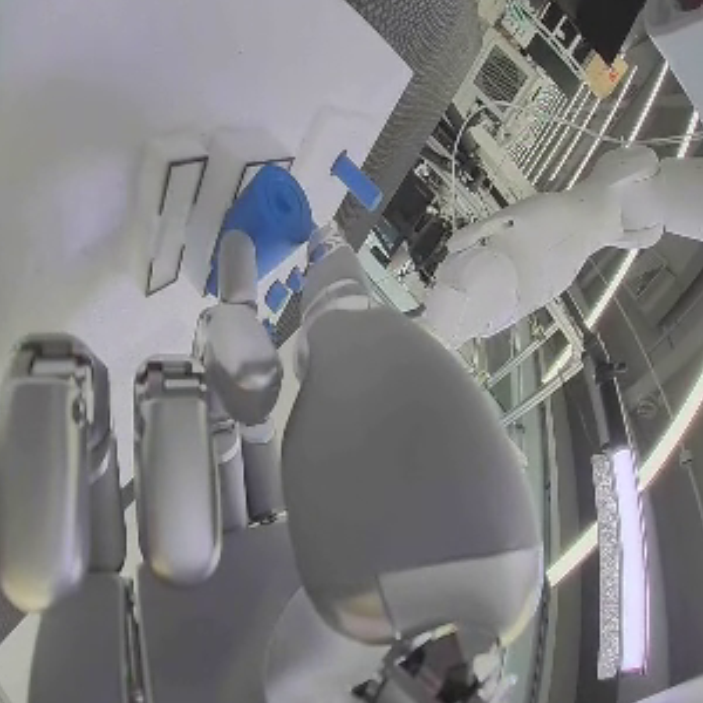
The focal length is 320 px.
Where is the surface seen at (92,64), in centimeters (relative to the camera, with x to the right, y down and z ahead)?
(-6.2, -5.8, 4.8)

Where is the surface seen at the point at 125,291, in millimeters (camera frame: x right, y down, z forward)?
(-98, -20, 115)

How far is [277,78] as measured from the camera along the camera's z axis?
11.7cm

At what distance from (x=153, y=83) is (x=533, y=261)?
0.42 meters

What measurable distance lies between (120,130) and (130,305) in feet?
0.25

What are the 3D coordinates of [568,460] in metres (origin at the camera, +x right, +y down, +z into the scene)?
(1.543, 0.615, 1.949)

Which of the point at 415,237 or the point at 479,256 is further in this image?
the point at 415,237

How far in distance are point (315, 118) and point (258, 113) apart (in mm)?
55

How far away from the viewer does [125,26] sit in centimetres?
4.9

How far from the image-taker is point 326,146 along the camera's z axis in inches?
7.99

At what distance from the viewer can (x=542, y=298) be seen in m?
0.37

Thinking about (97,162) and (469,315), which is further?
(469,315)

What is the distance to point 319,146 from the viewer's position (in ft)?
0.63

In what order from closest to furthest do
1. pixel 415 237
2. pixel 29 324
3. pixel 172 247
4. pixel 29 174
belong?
1. pixel 29 174
2. pixel 29 324
3. pixel 172 247
4. pixel 415 237

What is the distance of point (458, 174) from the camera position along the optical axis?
0.71 m

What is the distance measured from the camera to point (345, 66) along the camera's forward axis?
157 mm

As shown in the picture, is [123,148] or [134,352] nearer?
[123,148]

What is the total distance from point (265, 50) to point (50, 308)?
0.378 feet

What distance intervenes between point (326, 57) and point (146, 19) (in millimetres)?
106

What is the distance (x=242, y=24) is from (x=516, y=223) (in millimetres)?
375

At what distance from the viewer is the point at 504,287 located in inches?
14.04

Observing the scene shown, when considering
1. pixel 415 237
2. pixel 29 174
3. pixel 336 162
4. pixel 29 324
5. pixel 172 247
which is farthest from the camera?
pixel 415 237

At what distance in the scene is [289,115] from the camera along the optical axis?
0.14 m
